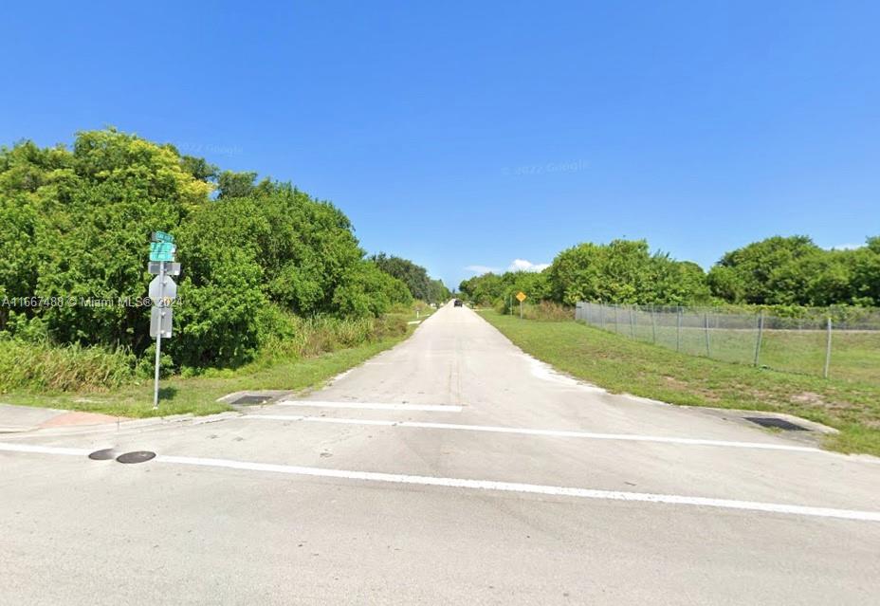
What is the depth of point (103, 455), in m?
5.480
